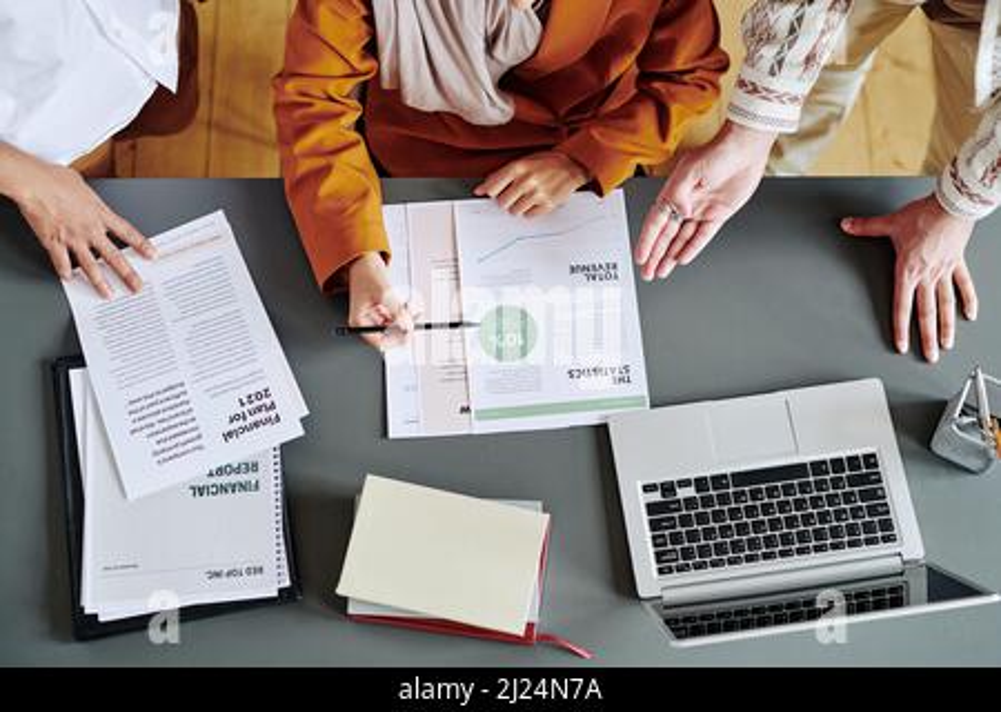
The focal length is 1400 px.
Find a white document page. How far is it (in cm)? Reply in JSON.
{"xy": [185, 361], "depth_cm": 160.6}
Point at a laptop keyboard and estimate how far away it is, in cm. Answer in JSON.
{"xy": [768, 515], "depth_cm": 155.8}
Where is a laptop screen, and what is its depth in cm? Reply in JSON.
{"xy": [821, 606], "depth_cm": 152.1}
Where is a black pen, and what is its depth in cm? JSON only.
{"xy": [417, 328], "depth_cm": 163.3}
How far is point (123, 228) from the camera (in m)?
1.623
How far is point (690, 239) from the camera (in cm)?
164.2
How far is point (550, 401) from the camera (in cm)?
161.3
